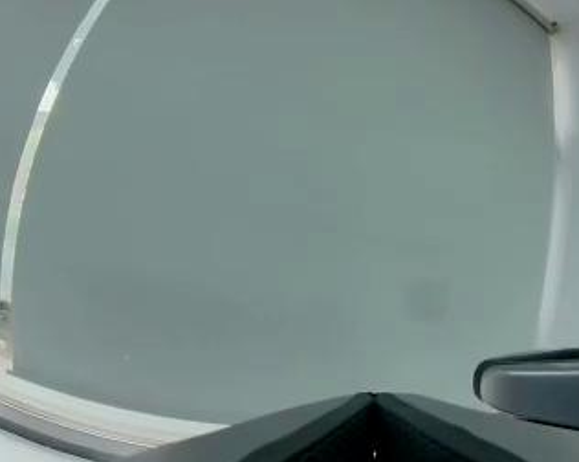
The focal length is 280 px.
Let me check the distance from the spot at <365, 283> to the drawn blind seen at <277, 160>. (in millimetres)

Straight line: 378 millimeters.

Say which is nearer to the lens: the spot at <365, 283> or the spot at <561, 132>.

The spot at <365, 283>.

What's the straight distance from the spot at <449, 105> over to the spot at <404, 15>? (in millimetres)

About 354 millimeters.

Between the spot at <431, 74> and the spot at <556, 411>, what's closest to the camera?

The spot at <556, 411> is in front.

Give the 3D distance separating the spot at <431, 74> and the spot at <556, 411>. (in millimetres)

It comes to 954 millimeters.

